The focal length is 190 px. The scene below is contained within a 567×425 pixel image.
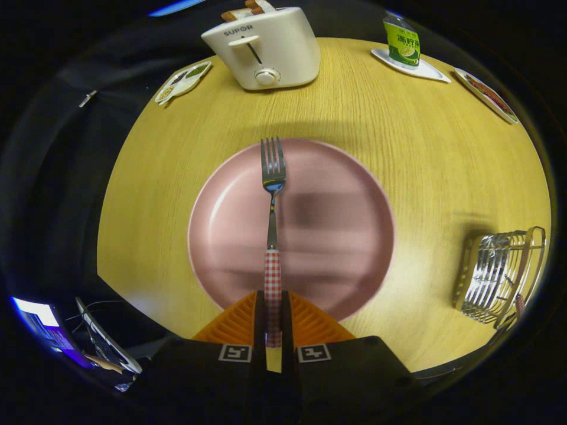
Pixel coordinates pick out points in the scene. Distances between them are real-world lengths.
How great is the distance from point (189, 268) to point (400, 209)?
0.855 feet

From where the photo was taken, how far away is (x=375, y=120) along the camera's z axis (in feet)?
0.639

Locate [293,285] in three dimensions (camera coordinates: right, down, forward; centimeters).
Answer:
(1.1, 8.2, 17.7)

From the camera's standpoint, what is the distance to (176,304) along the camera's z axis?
0.219 m

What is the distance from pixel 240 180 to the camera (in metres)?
0.212

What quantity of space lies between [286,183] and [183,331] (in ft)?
0.935

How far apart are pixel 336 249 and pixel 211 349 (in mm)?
144

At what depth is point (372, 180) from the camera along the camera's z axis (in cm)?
16.1

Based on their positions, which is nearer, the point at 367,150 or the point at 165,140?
the point at 367,150

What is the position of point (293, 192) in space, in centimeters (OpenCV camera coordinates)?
(1.1, -2.4, 19.7)

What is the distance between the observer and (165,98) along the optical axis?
0.321 m

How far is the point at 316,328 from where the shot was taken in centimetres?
8.6

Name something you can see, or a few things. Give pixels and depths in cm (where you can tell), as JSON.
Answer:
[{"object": "green carton", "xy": [402, 42]}, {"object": "fork", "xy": [273, 189], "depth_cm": 18.5}, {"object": "round wooden table", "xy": [424, 153], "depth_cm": 17.2}, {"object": "small divided dish", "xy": [183, 81]}, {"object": "pink plate", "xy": [224, 224], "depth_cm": 20.8}, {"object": "white toaster", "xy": [262, 50]}]

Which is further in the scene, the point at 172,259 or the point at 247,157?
the point at 172,259

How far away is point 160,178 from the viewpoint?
0.269 metres

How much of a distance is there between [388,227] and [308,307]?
10.3 cm

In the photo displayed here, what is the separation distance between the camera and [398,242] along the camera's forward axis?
0.539 feet

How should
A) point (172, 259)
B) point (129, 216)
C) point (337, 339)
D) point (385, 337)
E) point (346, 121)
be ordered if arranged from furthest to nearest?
point (129, 216) > point (172, 259) > point (346, 121) > point (385, 337) > point (337, 339)
